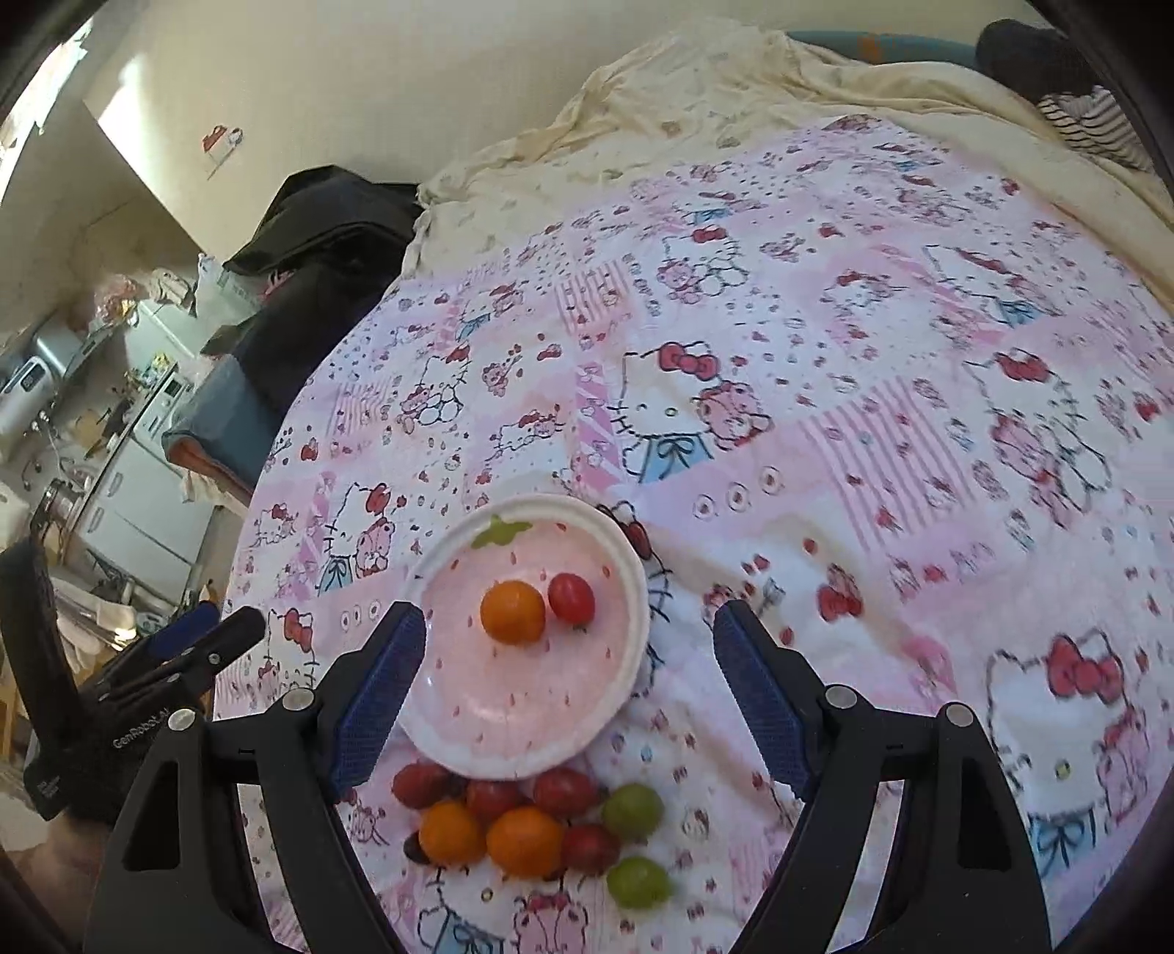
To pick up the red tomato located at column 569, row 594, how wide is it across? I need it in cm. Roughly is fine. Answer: 3 cm wide.
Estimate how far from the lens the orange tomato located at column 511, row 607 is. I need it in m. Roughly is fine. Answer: Roughly 0.27 m.
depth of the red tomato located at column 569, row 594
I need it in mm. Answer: 273 mm or so.
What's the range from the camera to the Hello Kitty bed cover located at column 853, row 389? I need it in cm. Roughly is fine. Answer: Estimated at 25 cm.
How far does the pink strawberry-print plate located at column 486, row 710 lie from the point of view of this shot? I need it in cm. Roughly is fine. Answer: Depth: 27 cm.
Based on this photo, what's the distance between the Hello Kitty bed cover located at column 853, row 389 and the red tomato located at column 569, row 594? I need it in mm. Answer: 229 mm or so.
